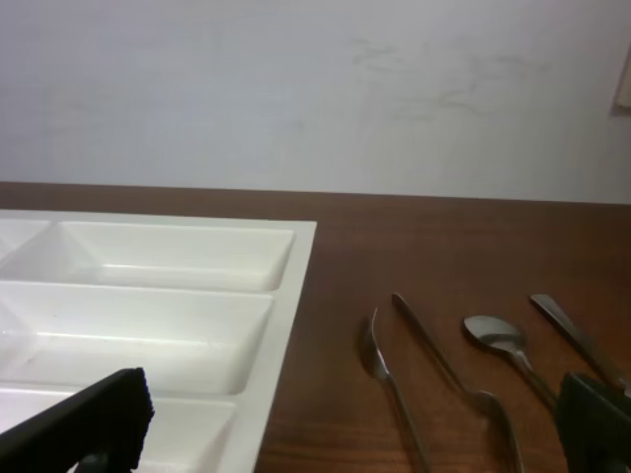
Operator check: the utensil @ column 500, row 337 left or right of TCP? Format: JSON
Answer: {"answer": "right"}
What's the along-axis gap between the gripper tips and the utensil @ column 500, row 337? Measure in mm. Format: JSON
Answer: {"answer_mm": 223}
